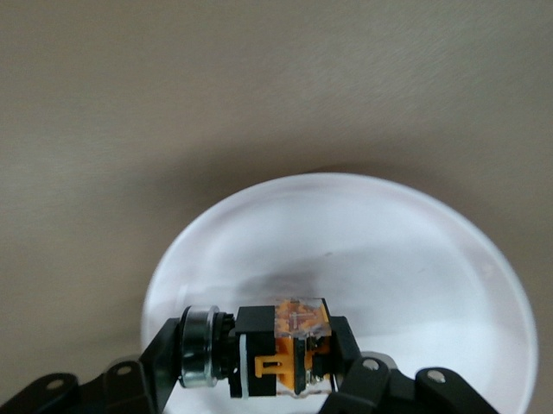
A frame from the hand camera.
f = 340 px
Q: distance between the orange switch at column 281, row 347 and the surface at column 92, row 118? Round it. -> Roughly 6 in in a straight line.
I'd like the distance from the camera to the orange switch at column 281, row 347. Round it. -> The orange switch at column 281, row 347 sits about 5 in away.
Looking at this photo, what's the depth of the surface at column 315, row 40? Round it. -> Around 6 in.
Say whether the surface at column 221, row 314 is located less than 2 in from the camera that shot this. Answer yes or no. -> No
Is distance camera to the surface at column 531, row 165 smaller than 4 in? Answer yes or no. -> No
